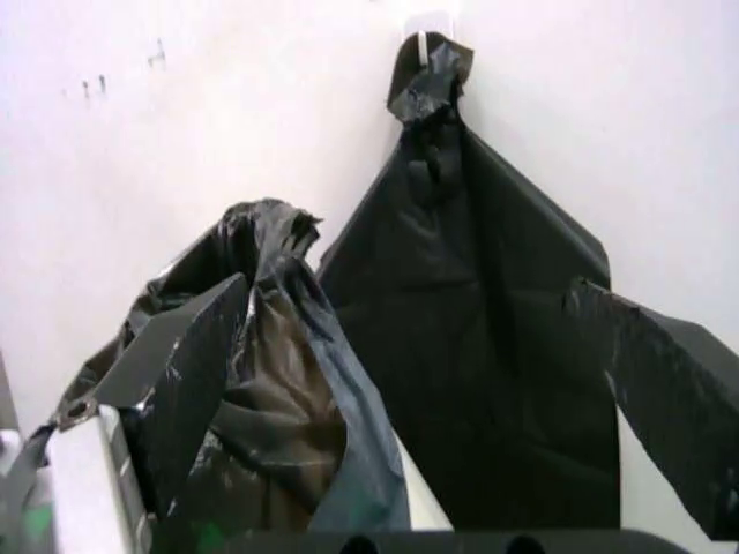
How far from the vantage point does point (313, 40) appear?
40.3 cm

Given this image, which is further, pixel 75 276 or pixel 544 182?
pixel 75 276

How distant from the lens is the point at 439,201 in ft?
1.221

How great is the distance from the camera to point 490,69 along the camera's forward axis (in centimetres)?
35.3

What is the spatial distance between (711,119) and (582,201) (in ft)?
0.343

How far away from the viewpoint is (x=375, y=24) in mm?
381

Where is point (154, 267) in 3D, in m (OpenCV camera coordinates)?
(-0.291, -0.014, 0.514)

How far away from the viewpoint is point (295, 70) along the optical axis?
0.414 meters

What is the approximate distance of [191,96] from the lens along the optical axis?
1.500ft

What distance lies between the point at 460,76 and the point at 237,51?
26.1cm

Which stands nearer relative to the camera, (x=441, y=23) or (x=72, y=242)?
(x=441, y=23)

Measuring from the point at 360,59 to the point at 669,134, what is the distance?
287 mm

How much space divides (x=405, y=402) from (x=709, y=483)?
0.338 metres

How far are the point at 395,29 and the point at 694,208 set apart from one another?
0.976 feet

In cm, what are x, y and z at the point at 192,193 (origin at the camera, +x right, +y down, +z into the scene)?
(-22.1, -8.3, 47.7)

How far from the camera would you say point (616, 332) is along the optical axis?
9.8 cm

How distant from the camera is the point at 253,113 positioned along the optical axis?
436 millimetres

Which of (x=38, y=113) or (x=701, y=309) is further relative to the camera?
(x=38, y=113)

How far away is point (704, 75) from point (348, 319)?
349mm

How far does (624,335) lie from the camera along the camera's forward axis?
0.095 meters

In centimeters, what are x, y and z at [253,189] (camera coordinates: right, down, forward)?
(-13.5, -8.2, 45.1)
